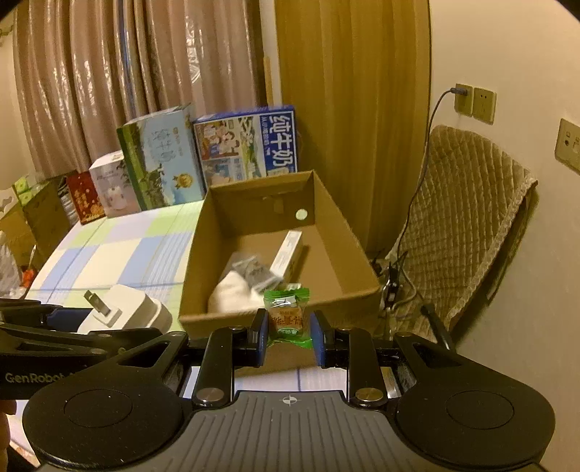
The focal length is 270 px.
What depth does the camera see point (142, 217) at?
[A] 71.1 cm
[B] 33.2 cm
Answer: A
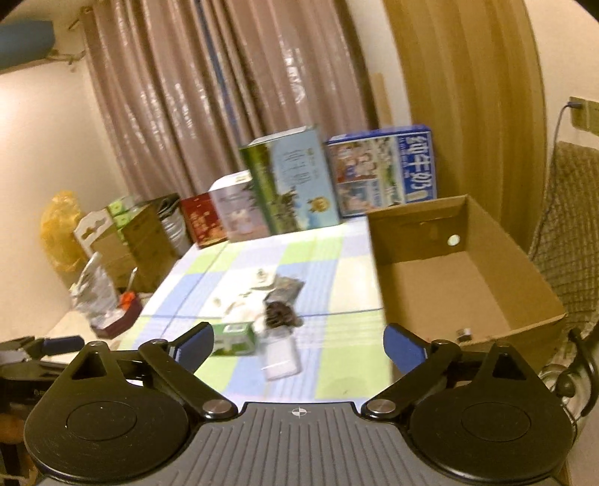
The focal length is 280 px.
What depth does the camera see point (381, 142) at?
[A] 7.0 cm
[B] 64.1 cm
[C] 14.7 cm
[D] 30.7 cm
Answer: B
